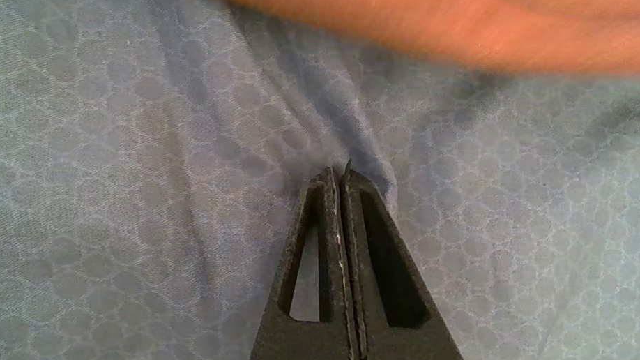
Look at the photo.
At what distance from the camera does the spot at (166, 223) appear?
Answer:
113 mm
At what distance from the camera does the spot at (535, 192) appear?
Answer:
138 mm
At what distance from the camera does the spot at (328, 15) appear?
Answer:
116 mm
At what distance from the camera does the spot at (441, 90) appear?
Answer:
133 mm
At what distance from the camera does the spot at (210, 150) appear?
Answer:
114 mm
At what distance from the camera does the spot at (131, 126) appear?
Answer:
110 mm
